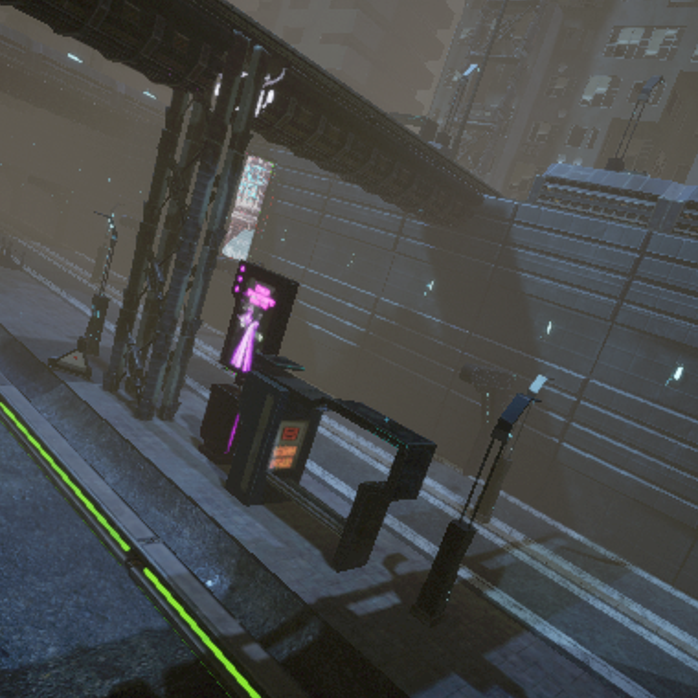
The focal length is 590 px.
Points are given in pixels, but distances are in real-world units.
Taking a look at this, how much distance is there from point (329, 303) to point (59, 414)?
54.7 ft

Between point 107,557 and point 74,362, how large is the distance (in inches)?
422

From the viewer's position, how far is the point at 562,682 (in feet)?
39.6

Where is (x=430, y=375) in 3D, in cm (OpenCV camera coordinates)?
(402, 141, 2835)

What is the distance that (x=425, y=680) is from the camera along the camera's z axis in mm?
10783

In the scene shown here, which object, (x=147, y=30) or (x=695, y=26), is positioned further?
(x=695, y=26)

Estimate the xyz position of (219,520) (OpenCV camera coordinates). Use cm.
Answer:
(-325, 440, 1468)

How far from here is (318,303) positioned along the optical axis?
1346 inches

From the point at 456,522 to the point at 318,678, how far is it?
434 centimetres

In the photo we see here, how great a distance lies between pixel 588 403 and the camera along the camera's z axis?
23.2 meters

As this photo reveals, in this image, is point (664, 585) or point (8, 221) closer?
point (664, 585)

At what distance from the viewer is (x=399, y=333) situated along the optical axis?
2998 centimetres

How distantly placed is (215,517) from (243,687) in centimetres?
501

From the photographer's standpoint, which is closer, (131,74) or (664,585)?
(664,585)

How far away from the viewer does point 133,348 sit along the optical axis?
2049cm

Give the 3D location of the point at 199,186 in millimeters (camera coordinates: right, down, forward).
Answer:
(-4449, -4768, 18840)

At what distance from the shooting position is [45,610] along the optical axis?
1130 cm

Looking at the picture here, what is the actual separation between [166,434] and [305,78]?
39.4 feet

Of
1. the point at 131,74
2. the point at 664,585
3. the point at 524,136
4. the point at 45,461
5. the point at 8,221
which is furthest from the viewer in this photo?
the point at 131,74

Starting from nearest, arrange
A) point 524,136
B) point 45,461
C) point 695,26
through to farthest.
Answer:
point 45,461 < point 695,26 < point 524,136

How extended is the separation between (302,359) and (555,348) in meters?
15.4

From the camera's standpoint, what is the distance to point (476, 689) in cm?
1095

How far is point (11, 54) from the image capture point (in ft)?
145
